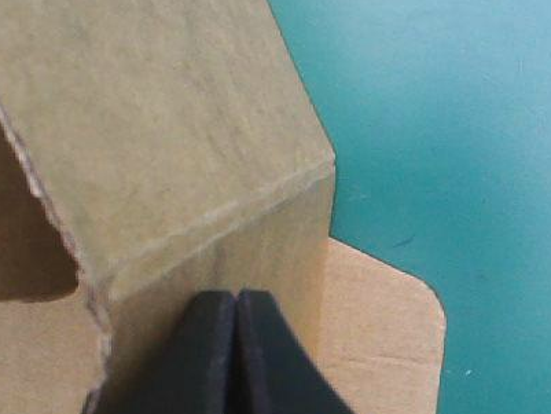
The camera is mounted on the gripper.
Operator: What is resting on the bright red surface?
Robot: The surface is teal rather than red, and something made of brown cardboard is resting on it.
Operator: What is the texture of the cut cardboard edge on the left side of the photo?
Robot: The cut edge looks rough and ragged.
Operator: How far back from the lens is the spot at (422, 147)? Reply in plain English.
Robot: It's 24.4 cm away.
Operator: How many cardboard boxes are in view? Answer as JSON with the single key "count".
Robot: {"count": 1}
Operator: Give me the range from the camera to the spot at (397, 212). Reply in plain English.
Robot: Estimated at 25.0 cm.
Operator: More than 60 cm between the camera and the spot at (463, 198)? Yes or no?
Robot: no
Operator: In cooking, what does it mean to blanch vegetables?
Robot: Blanching means briefly boiling vegetables and then cooling them quickly, usually in ice water.
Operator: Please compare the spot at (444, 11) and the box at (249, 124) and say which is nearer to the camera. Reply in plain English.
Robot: Going with the box at (249, 124).
